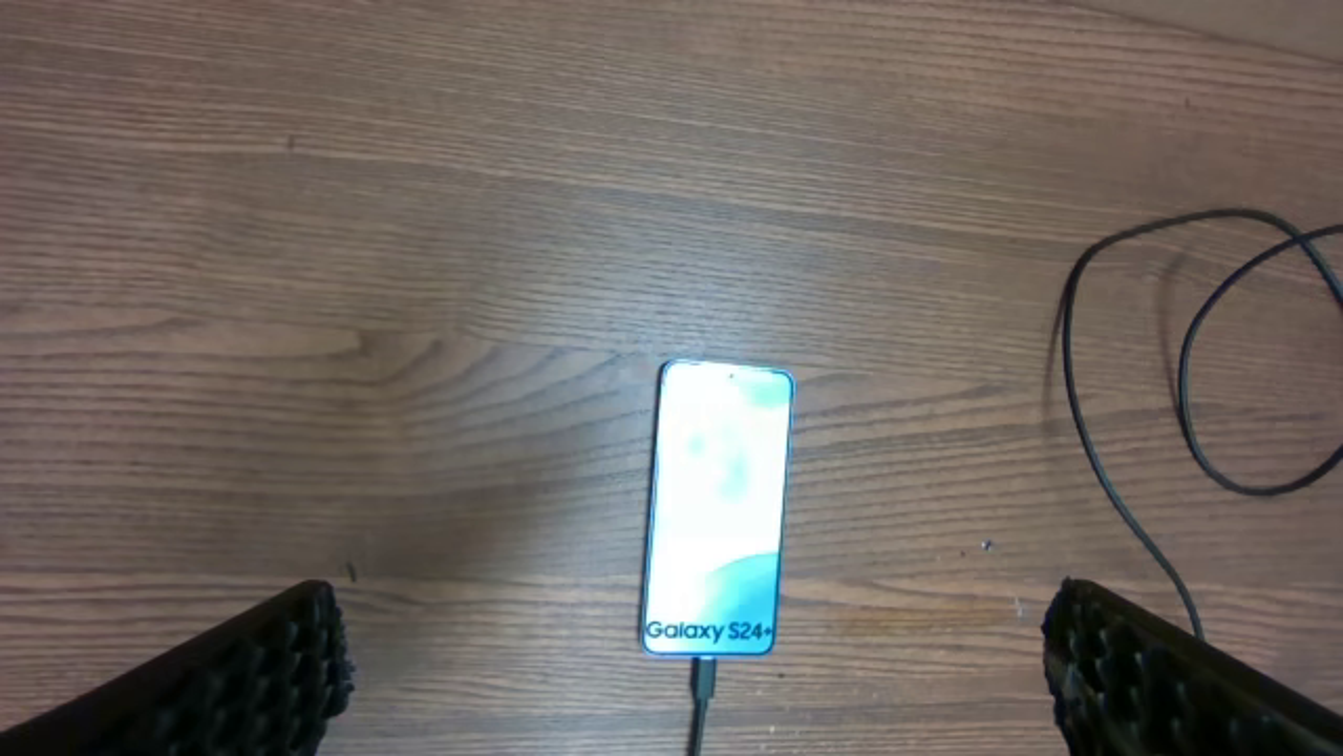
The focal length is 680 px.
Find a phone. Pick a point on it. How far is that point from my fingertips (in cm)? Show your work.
Where the fingertips would meet: pixel (666, 620), depth: about 9.5 cm
Phone: pixel (725, 402), depth: about 37.4 cm
Ahead = object depth - fingertip depth = 37.4 - 9.5 = 27.9 cm
Right of the fingertips: about 2.9 cm
Down from the fingertips: about -2.1 cm
Total distance = sqrt(ahead^2 + right^2 + down^2) = sqrt(27.9^2 + 2.9^2 + (-2.1)^2) = 28.1 cm
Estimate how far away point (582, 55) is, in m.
0.376
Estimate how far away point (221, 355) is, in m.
0.331
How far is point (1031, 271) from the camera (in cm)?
43.2
